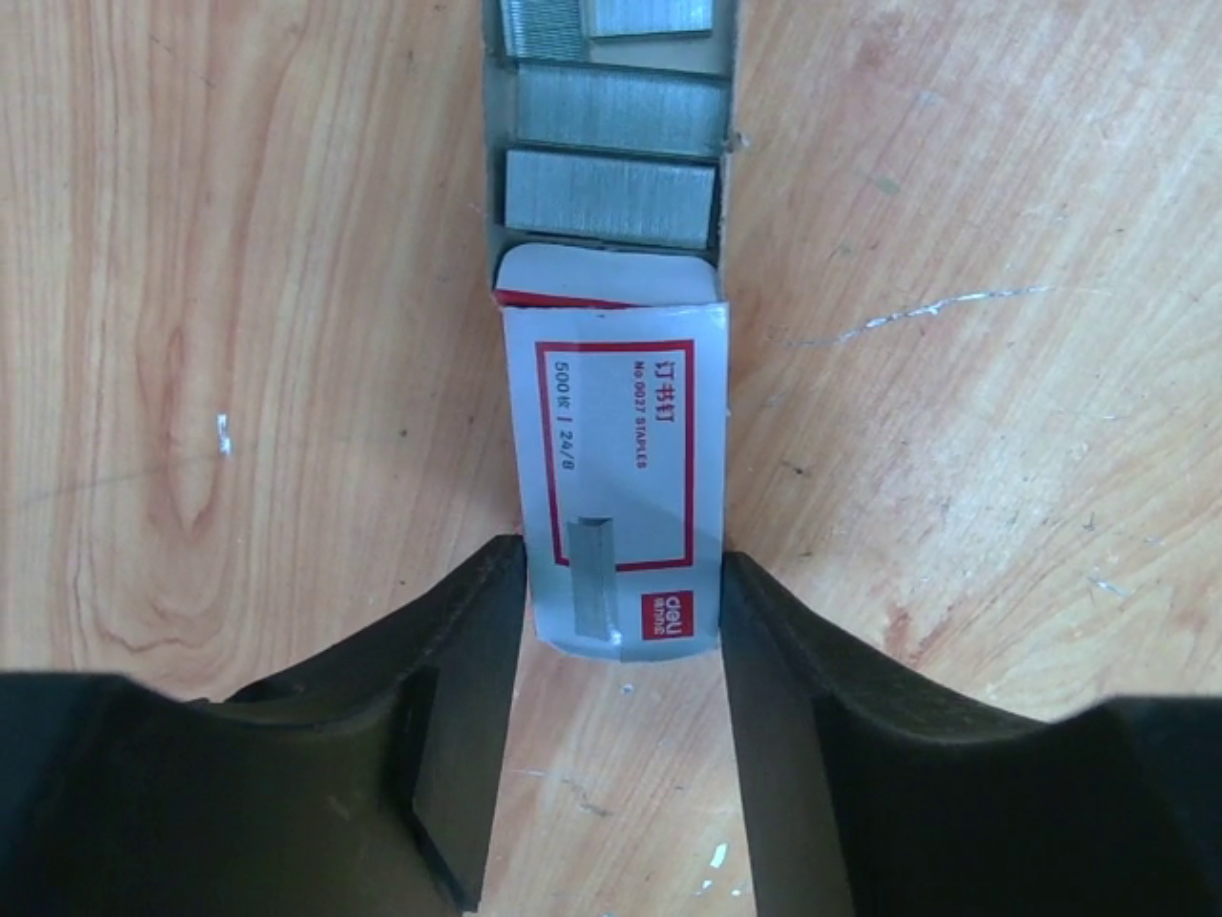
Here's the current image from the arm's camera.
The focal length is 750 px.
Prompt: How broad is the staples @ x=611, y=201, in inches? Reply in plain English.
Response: The width across the staples @ x=611, y=201 works out to 0.5 in.

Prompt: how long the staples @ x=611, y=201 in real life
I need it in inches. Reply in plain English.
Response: The physical length of the staples @ x=611, y=201 comes to roughly 1.3 in.

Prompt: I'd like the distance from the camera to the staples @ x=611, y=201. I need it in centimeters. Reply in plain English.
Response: From the lens, the staples @ x=611, y=201 is about 12.0 cm away.

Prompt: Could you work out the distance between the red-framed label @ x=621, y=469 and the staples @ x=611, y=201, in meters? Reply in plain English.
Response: The direct distance between the red-framed label @ x=621, y=469 and the staples @ x=611, y=201 works out to 0.044 m.

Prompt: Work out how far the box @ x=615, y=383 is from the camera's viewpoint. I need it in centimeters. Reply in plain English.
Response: The range from the camera to the box @ x=615, y=383 is 12.4 cm.

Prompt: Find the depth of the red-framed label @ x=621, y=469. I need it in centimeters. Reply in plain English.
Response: The camera is separated from the red-framed label @ x=621, y=469 by 13.0 cm.

